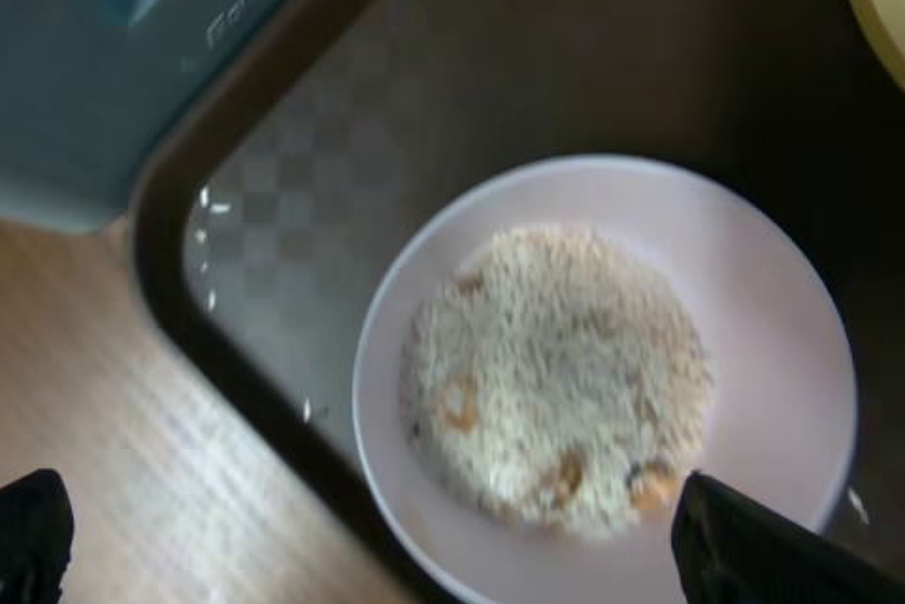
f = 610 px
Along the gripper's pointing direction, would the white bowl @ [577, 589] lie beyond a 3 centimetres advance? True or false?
true
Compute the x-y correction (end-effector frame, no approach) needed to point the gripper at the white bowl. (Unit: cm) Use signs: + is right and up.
(+5.8, -6.9)
